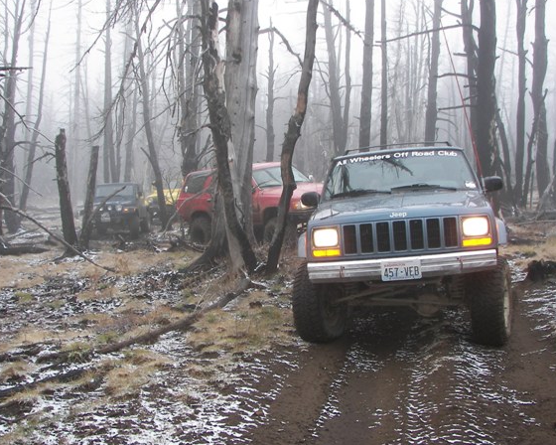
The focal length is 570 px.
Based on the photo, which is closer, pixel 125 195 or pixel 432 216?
pixel 432 216

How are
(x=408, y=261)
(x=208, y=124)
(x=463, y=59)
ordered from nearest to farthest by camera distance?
1. (x=408, y=261)
2. (x=208, y=124)
3. (x=463, y=59)

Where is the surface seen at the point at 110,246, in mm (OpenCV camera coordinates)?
(-4668, 678, 15908)

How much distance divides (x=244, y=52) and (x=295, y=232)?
3.62m

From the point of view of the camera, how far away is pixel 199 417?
3.94m

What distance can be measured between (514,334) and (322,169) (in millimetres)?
31550

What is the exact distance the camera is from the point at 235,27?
938 cm

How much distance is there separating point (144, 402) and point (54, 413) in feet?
2.04

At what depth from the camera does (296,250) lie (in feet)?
35.0

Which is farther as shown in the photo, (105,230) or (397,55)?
(397,55)

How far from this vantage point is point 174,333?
630cm

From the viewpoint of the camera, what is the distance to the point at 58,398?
4.37 metres

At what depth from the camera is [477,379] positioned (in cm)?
435

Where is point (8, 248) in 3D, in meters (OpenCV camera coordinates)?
(-7.15, 0.70, 15.18)

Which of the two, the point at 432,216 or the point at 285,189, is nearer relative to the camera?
the point at 432,216

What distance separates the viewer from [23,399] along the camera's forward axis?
4287 millimetres

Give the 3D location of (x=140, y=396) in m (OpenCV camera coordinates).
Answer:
(-1.05, 1.33, 4.35)

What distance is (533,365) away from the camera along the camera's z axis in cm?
467

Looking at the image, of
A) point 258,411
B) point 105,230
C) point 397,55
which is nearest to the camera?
point 258,411

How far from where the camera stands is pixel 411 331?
19.4 ft

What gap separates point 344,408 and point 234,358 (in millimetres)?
1456

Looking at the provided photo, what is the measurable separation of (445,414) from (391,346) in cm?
166

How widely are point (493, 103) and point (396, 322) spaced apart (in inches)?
358
